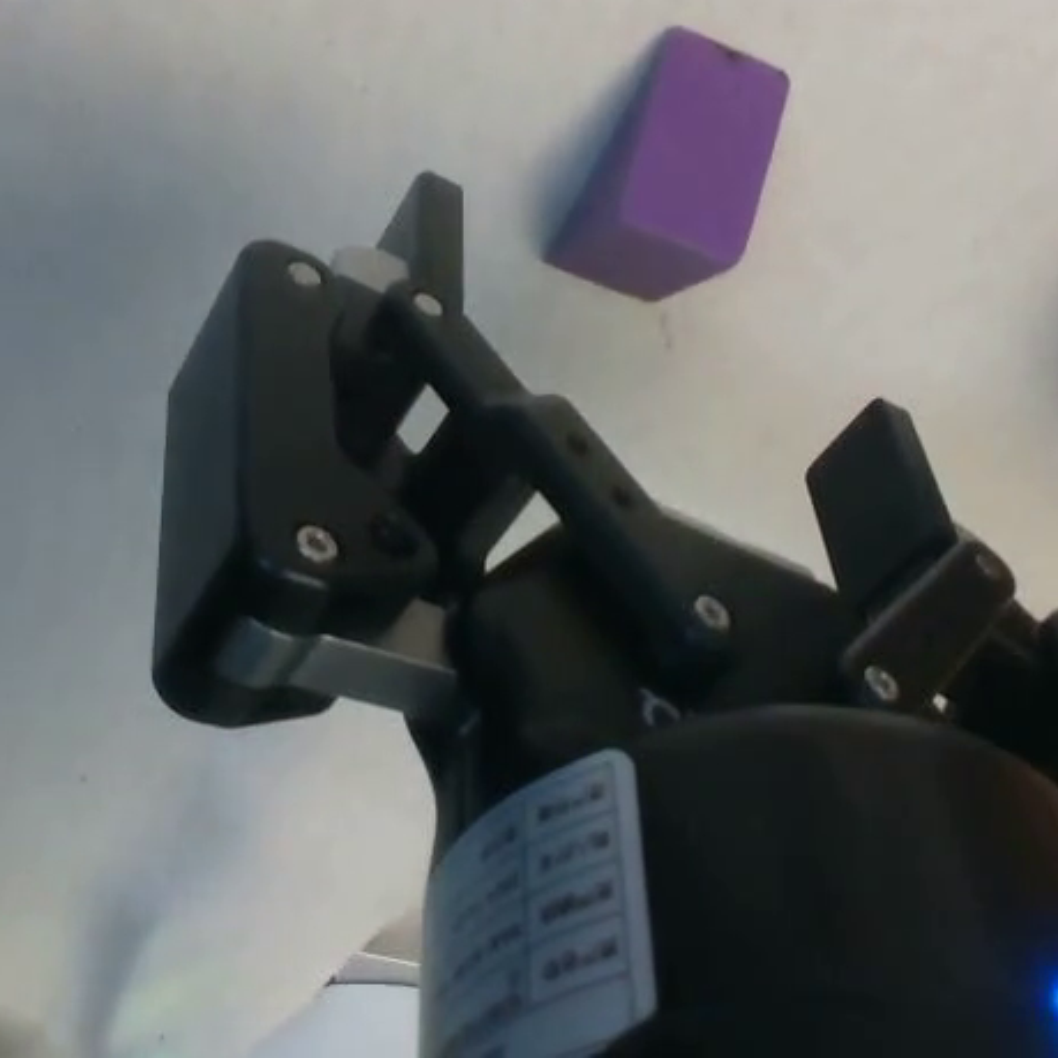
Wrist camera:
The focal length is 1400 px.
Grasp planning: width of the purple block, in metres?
0.033 m.
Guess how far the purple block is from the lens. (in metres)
0.282 m.
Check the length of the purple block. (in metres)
0.056 m.
